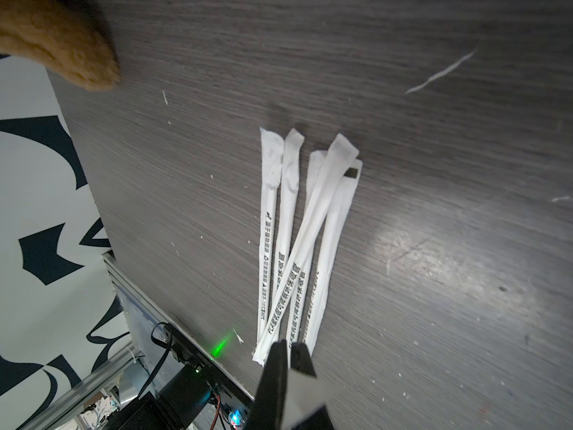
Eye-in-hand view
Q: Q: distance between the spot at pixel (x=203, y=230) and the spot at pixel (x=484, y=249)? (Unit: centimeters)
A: ~21.3 centimeters
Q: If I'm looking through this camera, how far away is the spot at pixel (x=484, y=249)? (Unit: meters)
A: 0.103 meters, roughly.
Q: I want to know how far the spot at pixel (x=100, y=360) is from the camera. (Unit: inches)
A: Roughly 23.9 inches from the viewpoint.
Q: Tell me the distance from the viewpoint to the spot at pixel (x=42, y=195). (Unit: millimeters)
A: Close to 399 millimeters.
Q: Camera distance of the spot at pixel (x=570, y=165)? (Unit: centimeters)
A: 7.9 centimeters from the camera.
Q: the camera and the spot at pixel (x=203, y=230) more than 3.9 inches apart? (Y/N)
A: Y
